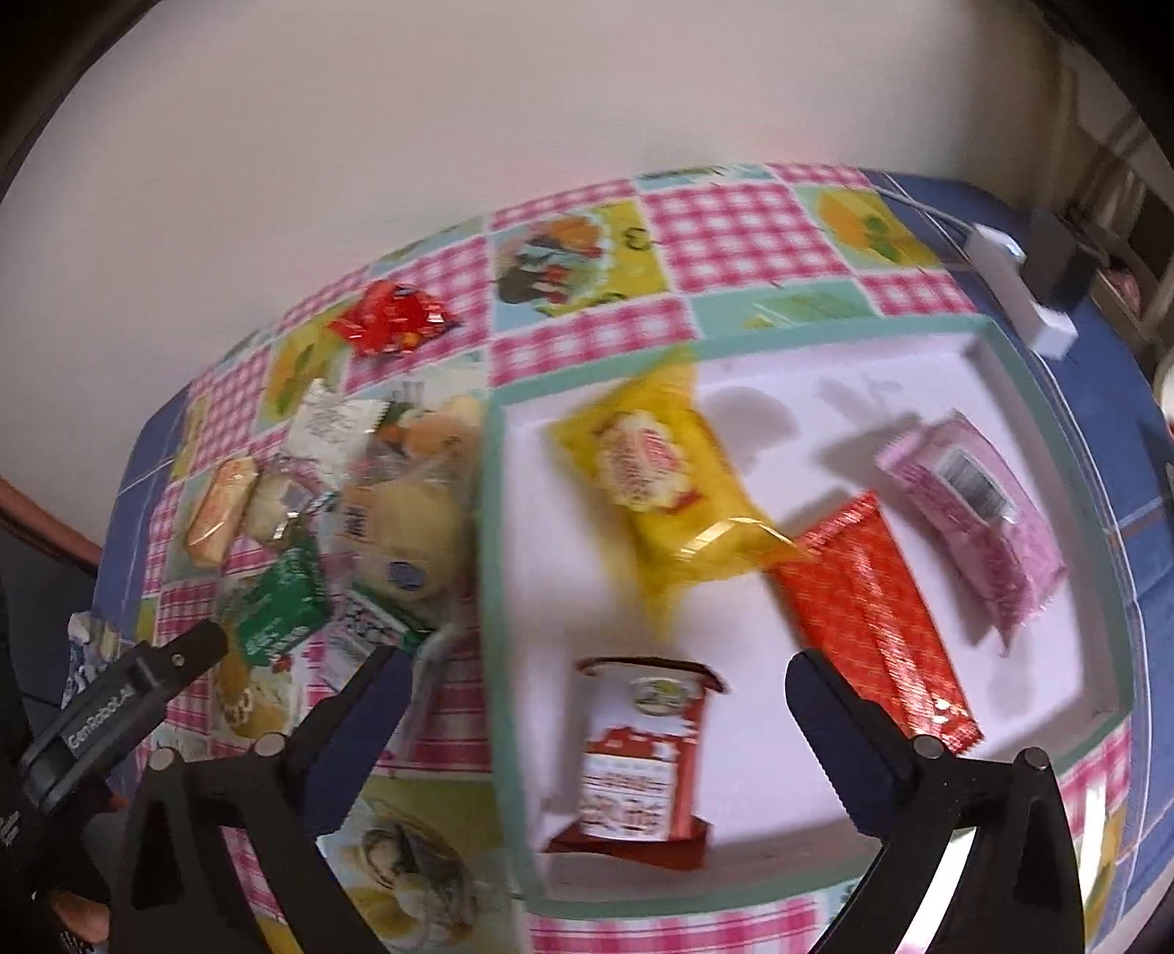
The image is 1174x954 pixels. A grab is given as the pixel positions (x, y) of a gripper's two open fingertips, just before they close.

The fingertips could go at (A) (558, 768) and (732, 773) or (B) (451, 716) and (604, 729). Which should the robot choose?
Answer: A

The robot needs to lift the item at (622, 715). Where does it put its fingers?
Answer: [[566, 752], [727, 768]]

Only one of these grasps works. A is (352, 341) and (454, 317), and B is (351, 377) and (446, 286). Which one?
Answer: B

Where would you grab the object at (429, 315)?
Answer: [[341, 364], [431, 291]]

